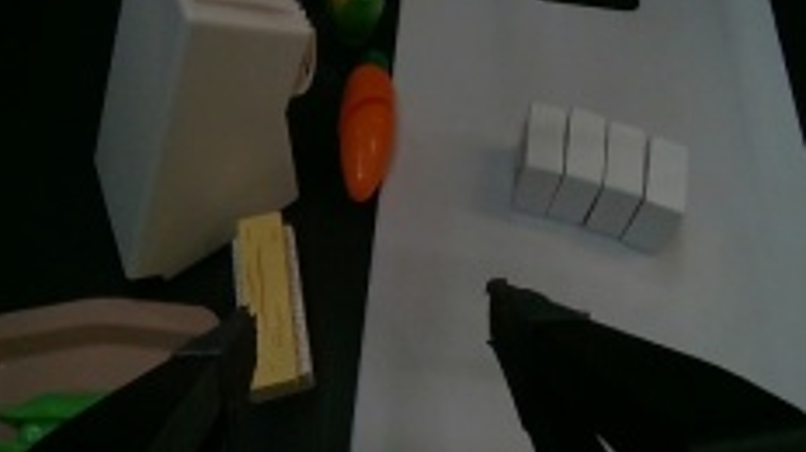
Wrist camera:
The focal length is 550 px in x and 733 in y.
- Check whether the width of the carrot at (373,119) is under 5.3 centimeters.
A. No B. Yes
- B. Yes
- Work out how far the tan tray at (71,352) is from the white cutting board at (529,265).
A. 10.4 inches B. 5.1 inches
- A. 10.4 inches
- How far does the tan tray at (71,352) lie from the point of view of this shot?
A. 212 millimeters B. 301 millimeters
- B. 301 millimeters
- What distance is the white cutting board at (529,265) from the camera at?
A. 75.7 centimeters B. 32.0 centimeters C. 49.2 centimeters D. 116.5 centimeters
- B. 32.0 centimeters
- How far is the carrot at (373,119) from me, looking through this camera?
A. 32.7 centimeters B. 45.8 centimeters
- A. 32.7 centimeters
